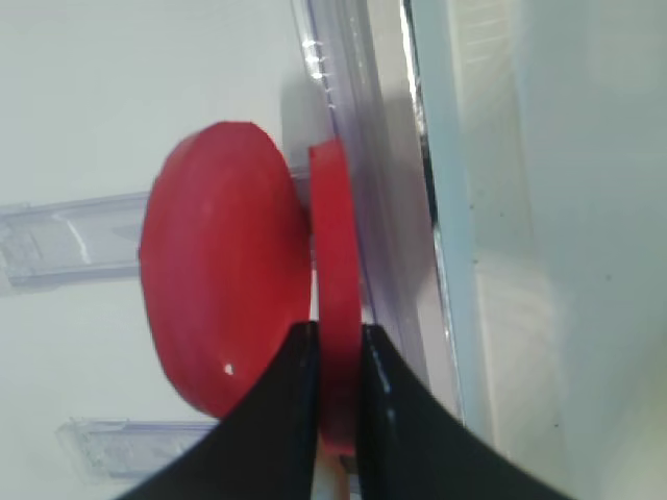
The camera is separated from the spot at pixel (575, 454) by 7.8 inches.
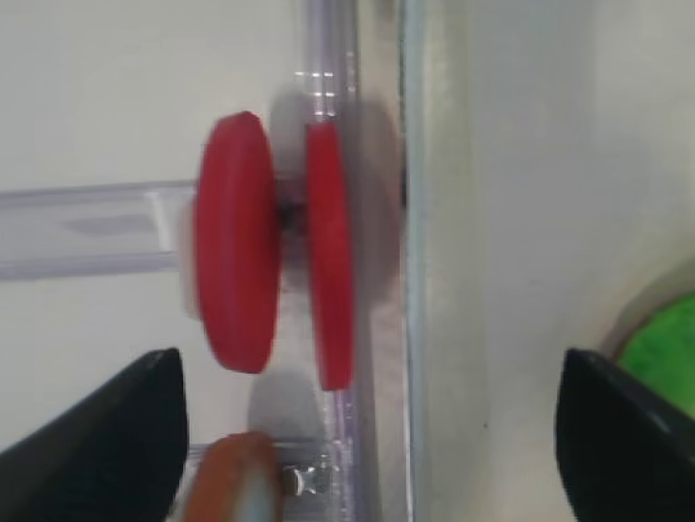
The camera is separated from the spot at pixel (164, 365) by 4.4 inches.
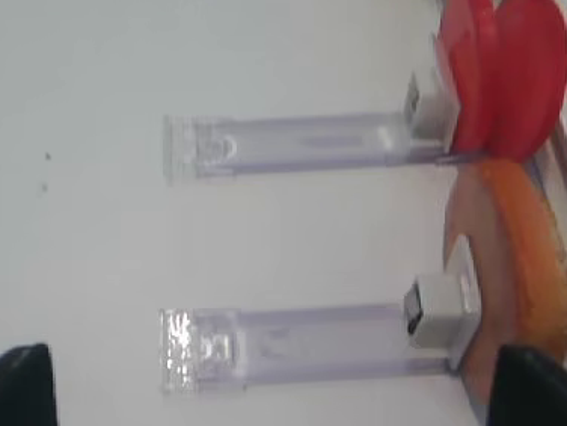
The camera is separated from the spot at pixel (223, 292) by 13.5 inches.
